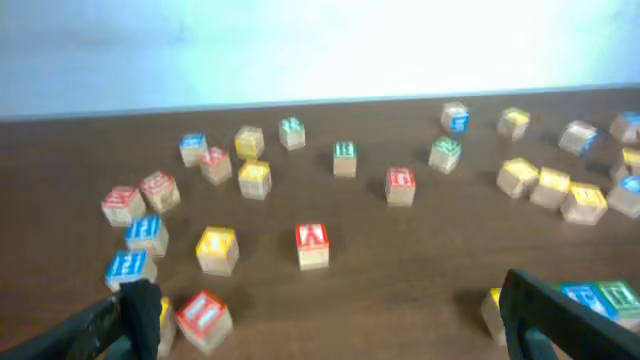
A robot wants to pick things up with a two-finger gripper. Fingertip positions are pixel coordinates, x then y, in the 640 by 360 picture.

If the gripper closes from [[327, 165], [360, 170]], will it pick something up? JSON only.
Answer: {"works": true}

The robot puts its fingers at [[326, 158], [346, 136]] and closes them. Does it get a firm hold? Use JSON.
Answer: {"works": false, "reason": "slips"}

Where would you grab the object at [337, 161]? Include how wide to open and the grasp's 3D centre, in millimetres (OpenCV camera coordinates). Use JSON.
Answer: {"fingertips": [[326, 164], [362, 165]], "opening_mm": 50, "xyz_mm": [33, -22, 454]}

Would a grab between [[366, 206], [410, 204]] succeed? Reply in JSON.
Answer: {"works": false, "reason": "finger_hits_object"}

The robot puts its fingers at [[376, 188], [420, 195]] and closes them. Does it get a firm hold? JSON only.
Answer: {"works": true}

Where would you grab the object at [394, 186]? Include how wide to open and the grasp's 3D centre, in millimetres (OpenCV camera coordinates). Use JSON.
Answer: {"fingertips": [[377, 191], [419, 192]], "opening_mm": 53, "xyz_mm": [98, 14, 411]}

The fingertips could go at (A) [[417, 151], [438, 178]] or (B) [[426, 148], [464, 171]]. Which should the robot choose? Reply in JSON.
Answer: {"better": "B", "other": "slips"}

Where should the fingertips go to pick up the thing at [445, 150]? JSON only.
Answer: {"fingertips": [[422, 155], [464, 164]]}

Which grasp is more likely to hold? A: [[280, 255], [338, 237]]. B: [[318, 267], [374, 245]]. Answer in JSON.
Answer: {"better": "A", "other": "finger_hits_object"}

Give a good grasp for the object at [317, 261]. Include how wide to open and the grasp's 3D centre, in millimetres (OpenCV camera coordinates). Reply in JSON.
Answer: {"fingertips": [[287, 254], [336, 247]], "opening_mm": 52, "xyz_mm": [-8, 73, 340]}

